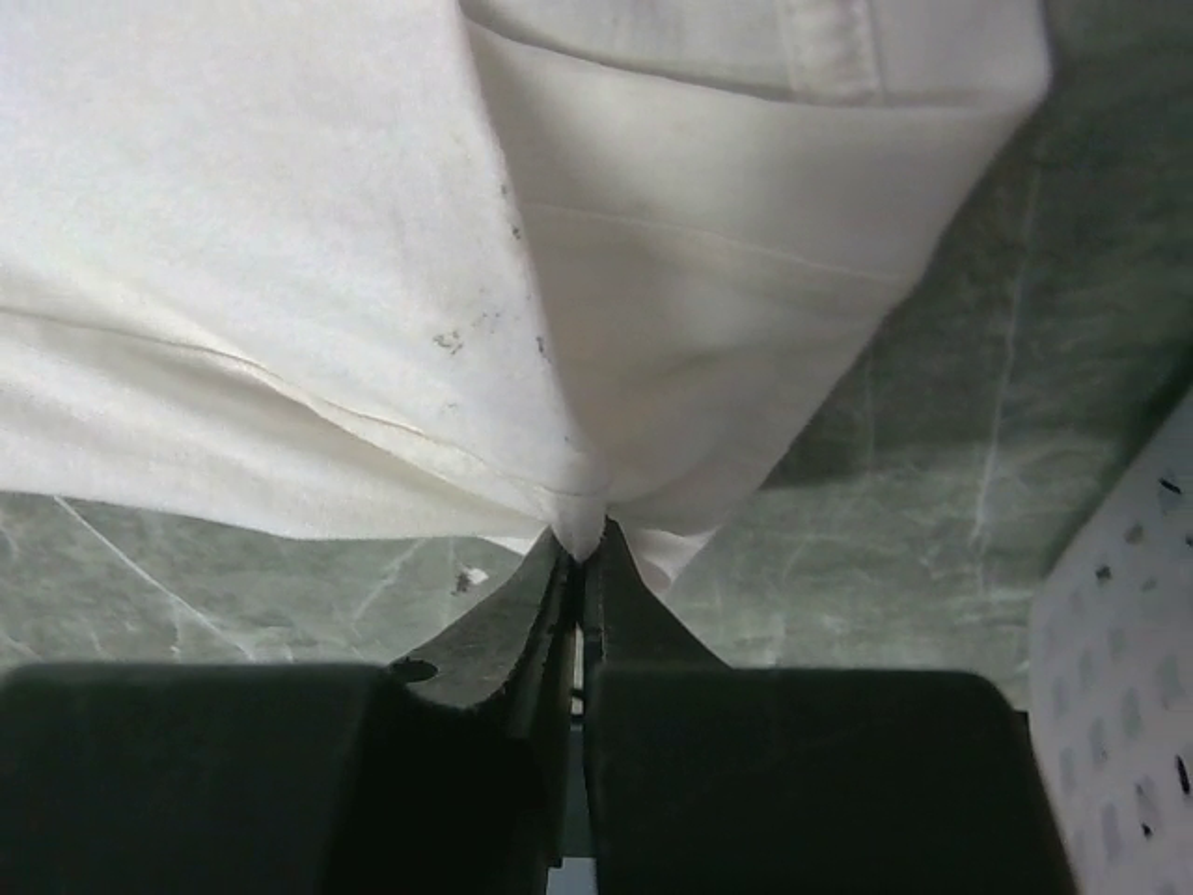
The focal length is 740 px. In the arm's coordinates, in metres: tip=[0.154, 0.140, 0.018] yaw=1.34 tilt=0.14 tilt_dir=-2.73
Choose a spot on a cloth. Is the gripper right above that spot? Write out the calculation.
Cloth: pixel (362, 269)
Going straight down, the gripper lands at: (591, 495)
Error right in the image: about -0.037 m
Error up in the image: about 0.053 m
Image right, in the arm's axes = (cos(yaw), sin(yaw)) = (cos(1.34), sin(1.34)) = (0.229, 0.973)
Image up, in the arm's axes = (-sin(yaw), cos(yaw)) = (-0.973, 0.229)
Move = error right * image right + error up * image up = -0.037 * (0.229, 0.973) + 0.053 * (-0.973, 0.229) = (-0.060, -0.024) m
New position = tip + move = (0.154, 0.140) + (-0.060, -0.024) = (0.094, 0.116) m
Length of the move = sqrt((-0.060)^2 + (-0.024)^2) = 0.065 m
Lined up (within 0.02 m)? 0.065 >= 0.02, so no
